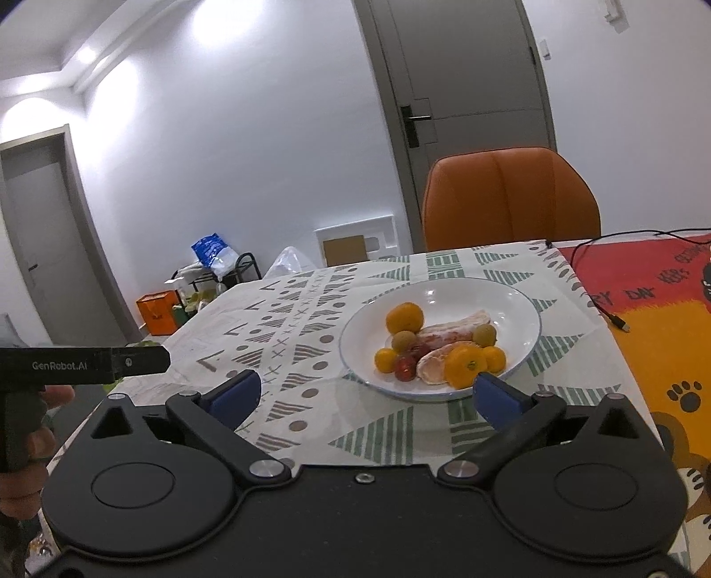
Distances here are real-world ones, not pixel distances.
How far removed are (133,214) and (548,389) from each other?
2.844 m

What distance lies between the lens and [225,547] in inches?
1.39

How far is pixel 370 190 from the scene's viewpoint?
5.882ft

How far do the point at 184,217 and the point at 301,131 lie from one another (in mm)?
1062

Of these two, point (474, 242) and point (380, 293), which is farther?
point (474, 242)

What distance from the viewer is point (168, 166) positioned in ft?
6.264

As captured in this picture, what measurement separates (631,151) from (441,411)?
1.158 m

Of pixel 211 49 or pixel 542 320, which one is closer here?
pixel 542 320

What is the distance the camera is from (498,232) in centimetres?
81.3

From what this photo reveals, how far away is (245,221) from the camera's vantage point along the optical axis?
2008mm

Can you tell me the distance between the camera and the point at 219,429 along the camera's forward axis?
6.8 centimetres

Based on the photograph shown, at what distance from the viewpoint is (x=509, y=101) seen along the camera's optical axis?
142.2 cm

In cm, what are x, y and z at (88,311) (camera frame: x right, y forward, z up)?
(-231.4, 205.4, -15.1)

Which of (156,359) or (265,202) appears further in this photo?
(265,202)

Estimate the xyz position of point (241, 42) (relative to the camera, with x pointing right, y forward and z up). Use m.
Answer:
(-0.747, 1.470, 1.516)

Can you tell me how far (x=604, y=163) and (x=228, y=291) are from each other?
141.9 cm

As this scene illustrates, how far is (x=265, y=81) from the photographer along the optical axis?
158.0 cm

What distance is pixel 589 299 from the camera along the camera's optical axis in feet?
1.070

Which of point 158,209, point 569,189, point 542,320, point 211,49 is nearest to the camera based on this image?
point 542,320

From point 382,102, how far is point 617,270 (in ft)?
5.042

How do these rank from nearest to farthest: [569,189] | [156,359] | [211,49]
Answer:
[156,359] → [569,189] → [211,49]

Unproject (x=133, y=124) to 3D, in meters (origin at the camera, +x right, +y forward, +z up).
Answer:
(-1.726, 1.789, 1.263)

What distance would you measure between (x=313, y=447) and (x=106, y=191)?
297.8 cm
